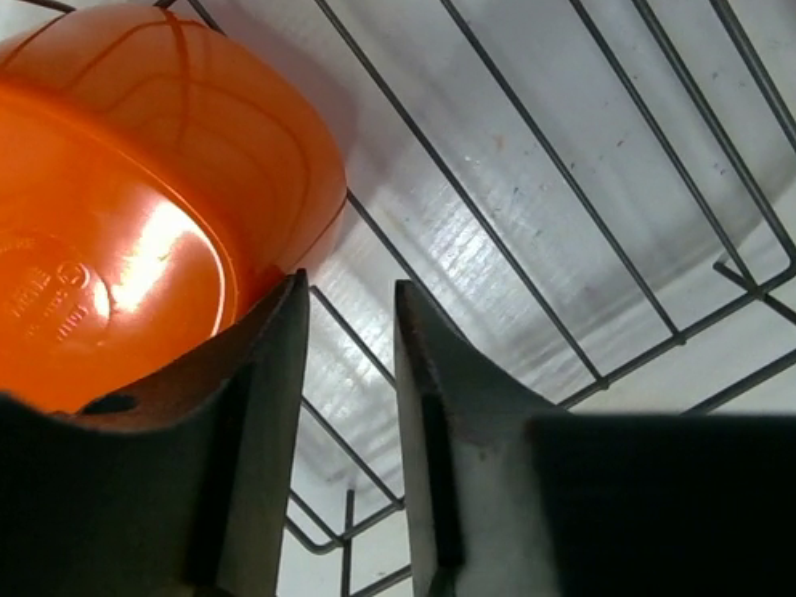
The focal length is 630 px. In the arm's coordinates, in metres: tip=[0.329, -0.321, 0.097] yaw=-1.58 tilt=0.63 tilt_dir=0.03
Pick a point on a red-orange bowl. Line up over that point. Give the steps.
Red-orange bowl: at (90, 214)
Where the gripper would land: (365, 209)
Error right in the picture ≈ -0.050 m
Error up in the picture ≈ 0.024 m
Picture right, in the arm's axes = (cos(yaw), sin(yaw)) = (cos(-1.58), sin(-1.58)) = (-0.009, -1.000)
Picture up, in the arm's axes = (-sin(yaw), cos(yaw)) = (1.000, -0.009)
Move = error right × picture right + error up × picture up = -0.050 × (-0.009, -1.000) + 0.024 × (1.000, -0.009) = (0.024, 0.050) m
Target = tip + move = (0.329, -0.321) + (0.024, 0.050) = (0.353, -0.271) m
Distance to move = √(0.024² + 0.050²) = 0.055 m
Lined up to begin with (within 0.02 m)? 0.055 ≥ 0.02, so no
